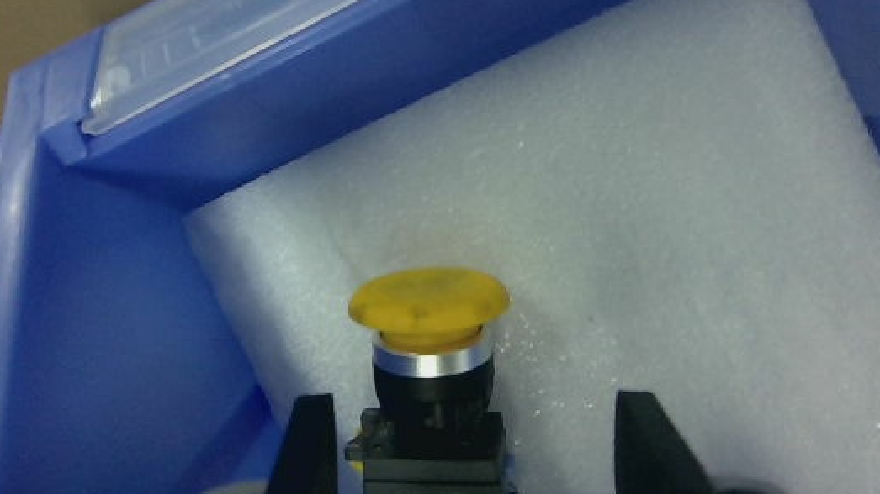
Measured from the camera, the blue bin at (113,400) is 170 mm away.
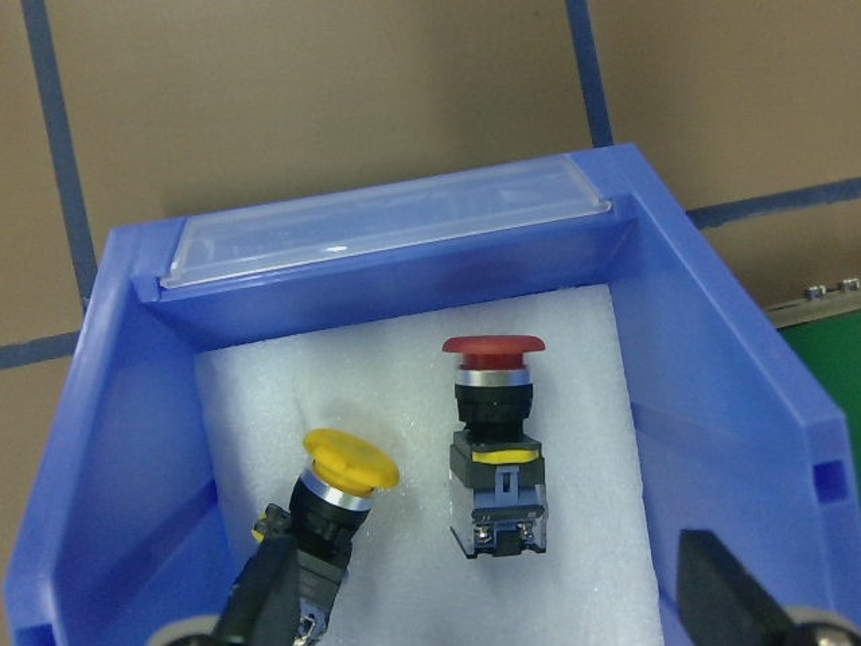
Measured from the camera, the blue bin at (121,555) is 174 mm away.
